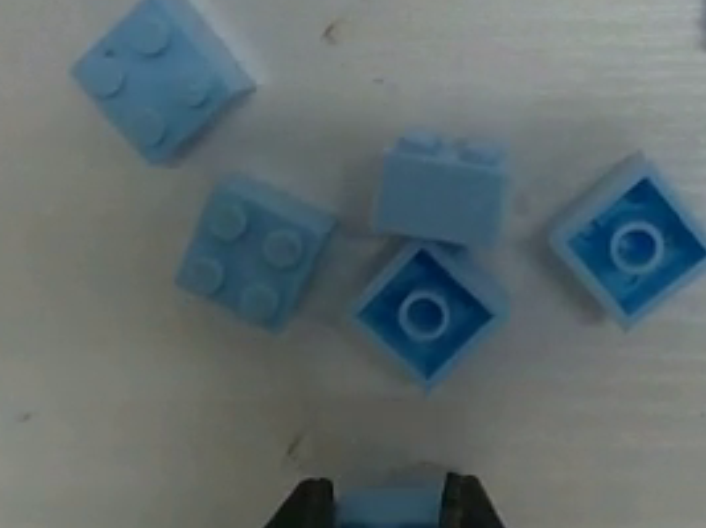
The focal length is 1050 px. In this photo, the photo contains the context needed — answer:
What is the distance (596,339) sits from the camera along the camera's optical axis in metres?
0.14

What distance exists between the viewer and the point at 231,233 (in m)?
0.14

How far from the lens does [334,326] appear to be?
149mm

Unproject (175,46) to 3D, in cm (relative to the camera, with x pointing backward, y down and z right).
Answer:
(-13.6, -2.7, -2.2)

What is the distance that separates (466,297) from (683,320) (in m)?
0.03

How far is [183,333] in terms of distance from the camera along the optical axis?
0.15 meters

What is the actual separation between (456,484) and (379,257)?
0.108 ft

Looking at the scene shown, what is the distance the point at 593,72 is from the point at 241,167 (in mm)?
49

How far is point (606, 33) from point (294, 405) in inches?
2.64

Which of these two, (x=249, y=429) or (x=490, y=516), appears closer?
(x=490, y=516)

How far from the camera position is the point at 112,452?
0.16 meters

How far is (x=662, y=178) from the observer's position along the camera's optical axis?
12.6 centimetres

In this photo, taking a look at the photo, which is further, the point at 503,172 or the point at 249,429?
the point at 249,429

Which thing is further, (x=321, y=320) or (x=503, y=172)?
(x=321, y=320)

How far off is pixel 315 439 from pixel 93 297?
1.50 inches

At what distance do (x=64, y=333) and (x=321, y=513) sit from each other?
5.2 centimetres

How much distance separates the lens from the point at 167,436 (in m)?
0.16

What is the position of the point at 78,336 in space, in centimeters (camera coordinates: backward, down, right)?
(-15.6, 1.1, -4.0)

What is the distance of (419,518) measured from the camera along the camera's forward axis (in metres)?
0.14

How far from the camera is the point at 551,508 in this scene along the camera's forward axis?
15.0 centimetres

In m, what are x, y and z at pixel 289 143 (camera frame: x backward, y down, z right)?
(-0.144, -0.016, -0.008)
